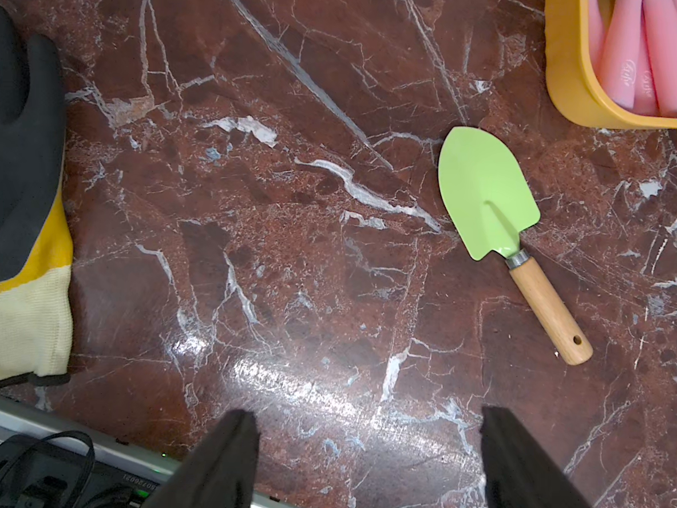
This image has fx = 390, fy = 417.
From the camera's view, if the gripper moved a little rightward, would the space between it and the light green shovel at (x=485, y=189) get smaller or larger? smaller
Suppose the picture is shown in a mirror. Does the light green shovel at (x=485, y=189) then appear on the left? yes
